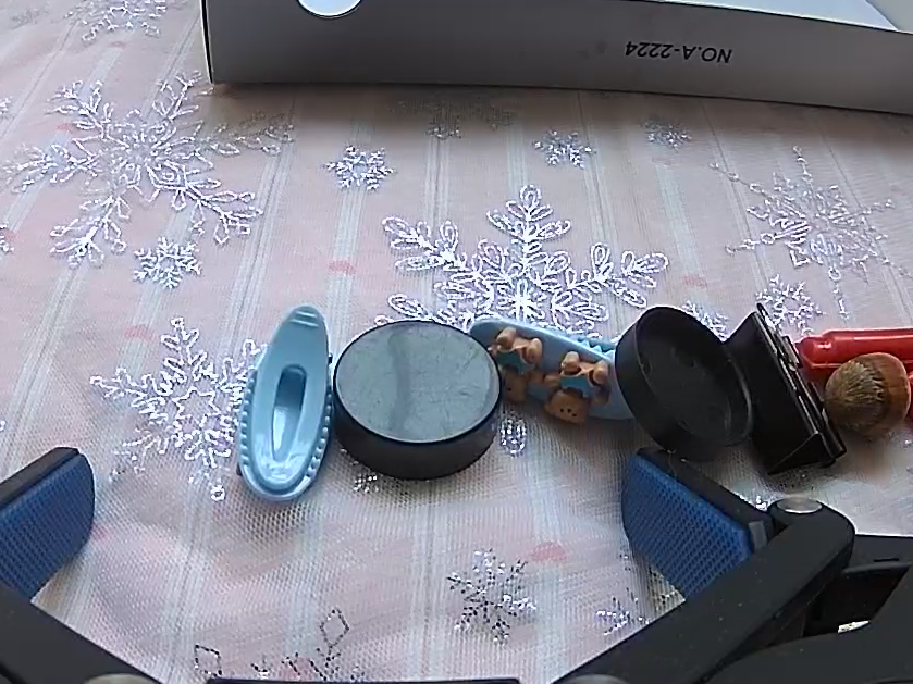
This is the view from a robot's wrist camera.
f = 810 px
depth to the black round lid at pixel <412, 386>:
6.2 inches
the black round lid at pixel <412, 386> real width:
1.2 inches
